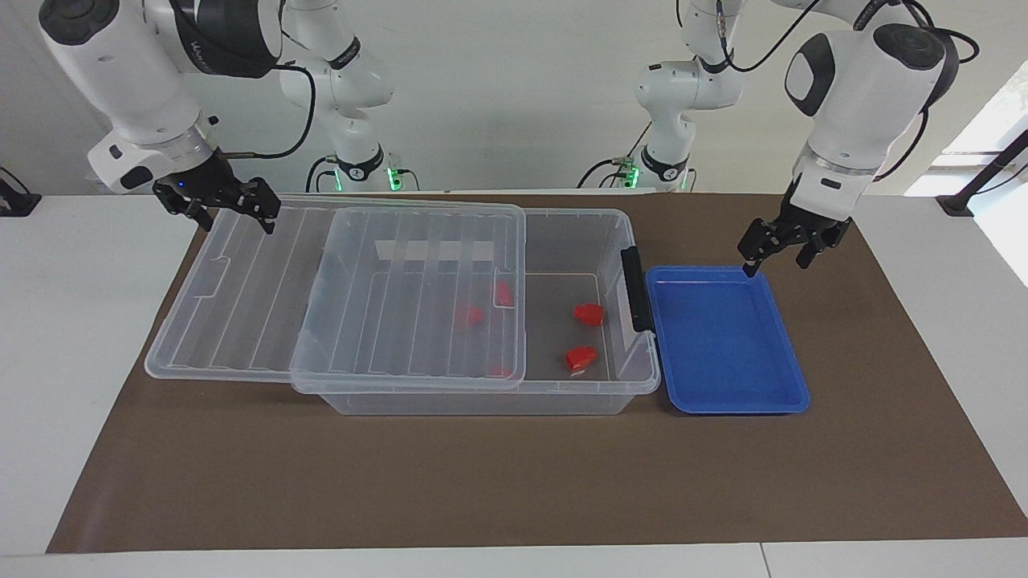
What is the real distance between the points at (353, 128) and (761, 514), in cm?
117.1
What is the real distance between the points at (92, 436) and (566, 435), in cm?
83.9
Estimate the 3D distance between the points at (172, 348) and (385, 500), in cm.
41.6
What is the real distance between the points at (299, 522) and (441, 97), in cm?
138.7
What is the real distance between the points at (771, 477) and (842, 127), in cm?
59.4
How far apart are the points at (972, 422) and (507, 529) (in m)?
0.889
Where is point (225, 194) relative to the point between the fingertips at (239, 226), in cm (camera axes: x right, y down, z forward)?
3.0, -3.2, -8.8
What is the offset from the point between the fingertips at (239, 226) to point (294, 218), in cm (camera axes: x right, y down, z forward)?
0.4, -3.7, 17.5
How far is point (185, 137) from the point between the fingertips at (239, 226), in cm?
21.4
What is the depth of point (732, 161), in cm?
200.0
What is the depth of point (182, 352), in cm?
76.7
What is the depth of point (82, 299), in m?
1.038
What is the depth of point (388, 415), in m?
0.905
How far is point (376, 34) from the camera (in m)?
1.531
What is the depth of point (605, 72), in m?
1.662
